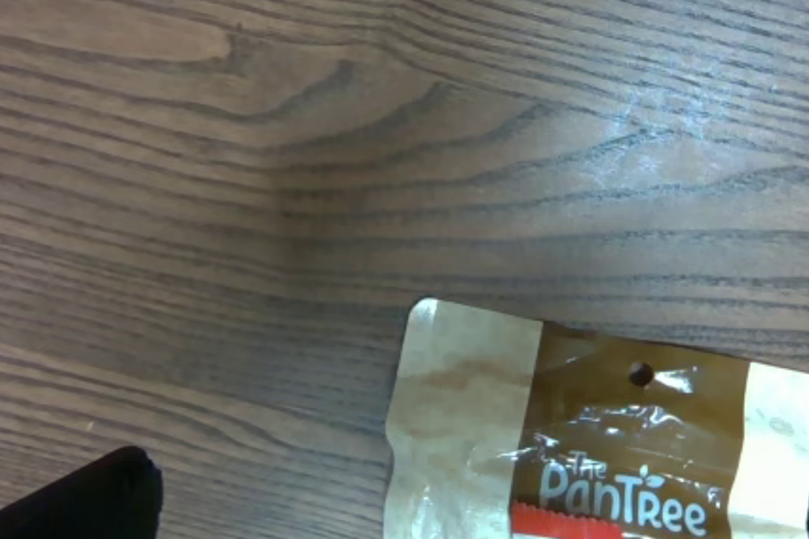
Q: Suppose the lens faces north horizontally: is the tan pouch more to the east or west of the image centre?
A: east
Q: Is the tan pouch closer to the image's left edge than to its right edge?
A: no
